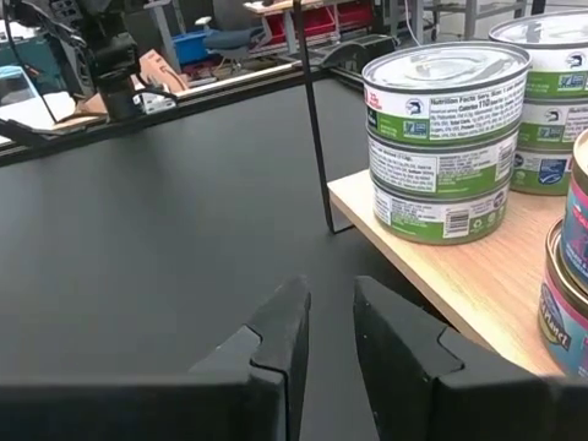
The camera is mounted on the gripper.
What's the range from the camera to point (248,112)? No need to be exact. Say it as you would aloud. -> Twenty-five inches.
how far away is point (105,333) from the camera in this shot
No need to be exact. Say it as you would aloud. -> Eleven inches.
So how far away from us is point (534,279) in this picture? No need to be exact. Say it as you would aloud. -> Eight inches.
Range to point (353,148)? No need to be exact. Say it as you would aloud. -> Eighteen inches.
What distance is point (529,327) from the camera at? No need to be exact. Say it as you would aloud. -> Seven inches.
In this picture, how far from the camera is point (422,328)? No need to be exact. Say it as you would aloud. -> Three inches.
Any idea how far point (422,328) is from point (353,148)? No need to be exact. Say it as you would aloud. -> Sixteen inches.
